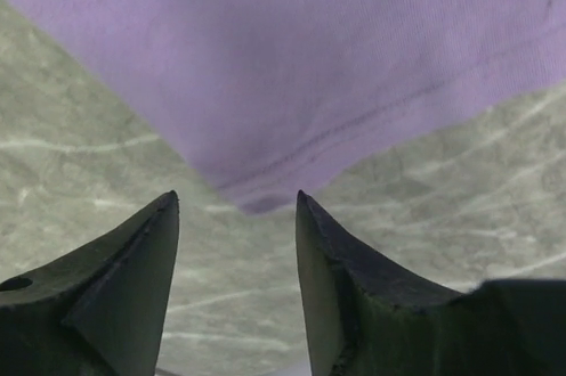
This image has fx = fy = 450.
Q: Please report the left/right offset of the purple cloth at (296, 25) from the gripper. Measure in cm.
A: Approximately 1.8 centimeters to the right.
Q: How far past the fingertips, in the pointing direction, is the purple cloth at (296, 25) (cm)?
A: About 2.7 centimeters, forward only.
